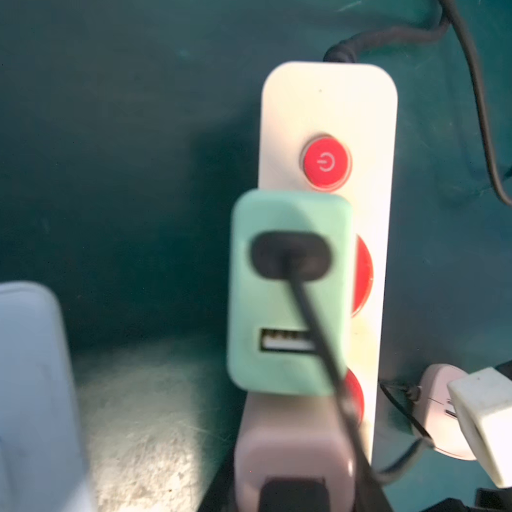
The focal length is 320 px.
In the camera's frame, what displacement brings the green charger near (300, 221) to where the red button near (325, 157) is? Give left/right, up/down and forward/back.
A) 8 millimetres right, 21 millimetres up, 29 millimetres forward
B) 8 millimetres right, 21 millimetres down, 29 millimetres forward
-> A)
Is the red button near (325, 157) narrow enough relative to a 30 millimetres gripper opening?
A) Yes
B) No
-> A)
